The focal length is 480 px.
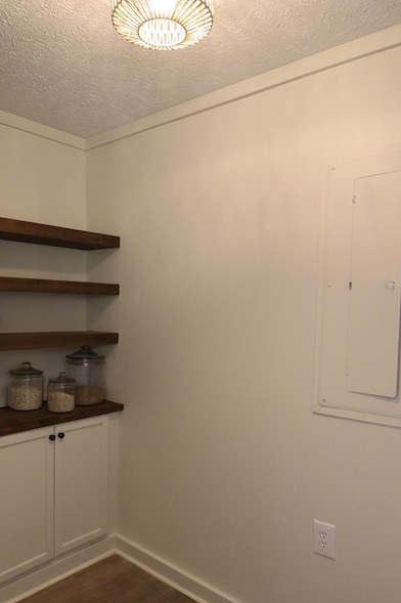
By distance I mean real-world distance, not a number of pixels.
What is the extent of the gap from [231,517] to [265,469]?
0.32m

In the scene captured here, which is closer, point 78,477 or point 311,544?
point 311,544

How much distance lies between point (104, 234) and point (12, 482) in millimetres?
1398

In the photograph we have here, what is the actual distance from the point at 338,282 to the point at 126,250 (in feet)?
4.16

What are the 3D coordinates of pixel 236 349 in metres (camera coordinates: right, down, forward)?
(0.16, 0.22, 2.21)

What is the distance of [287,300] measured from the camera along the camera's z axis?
2053 mm

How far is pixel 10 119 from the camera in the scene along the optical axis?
2.52 meters

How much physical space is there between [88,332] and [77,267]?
1.48ft

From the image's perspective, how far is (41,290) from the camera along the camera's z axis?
2393 mm

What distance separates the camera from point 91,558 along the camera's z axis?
2574mm

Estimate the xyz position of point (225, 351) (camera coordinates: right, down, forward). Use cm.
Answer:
(11, 24, 225)

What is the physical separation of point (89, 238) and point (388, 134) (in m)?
1.49

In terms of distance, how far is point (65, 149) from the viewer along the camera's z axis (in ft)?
9.34

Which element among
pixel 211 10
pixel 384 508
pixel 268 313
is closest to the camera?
pixel 211 10

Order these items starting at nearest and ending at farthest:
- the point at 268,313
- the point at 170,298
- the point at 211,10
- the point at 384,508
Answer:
the point at 211,10 < the point at 384,508 < the point at 268,313 < the point at 170,298

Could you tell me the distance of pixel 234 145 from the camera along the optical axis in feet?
7.39

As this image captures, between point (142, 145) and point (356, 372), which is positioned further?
point (142, 145)

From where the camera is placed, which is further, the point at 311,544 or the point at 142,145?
the point at 142,145

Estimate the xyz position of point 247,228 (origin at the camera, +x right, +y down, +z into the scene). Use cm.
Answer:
(20, -32, 220)

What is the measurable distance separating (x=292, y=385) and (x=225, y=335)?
396 millimetres

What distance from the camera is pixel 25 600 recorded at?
2208 mm

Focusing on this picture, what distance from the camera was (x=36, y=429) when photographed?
2279 mm

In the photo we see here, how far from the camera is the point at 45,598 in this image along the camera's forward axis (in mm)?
2233
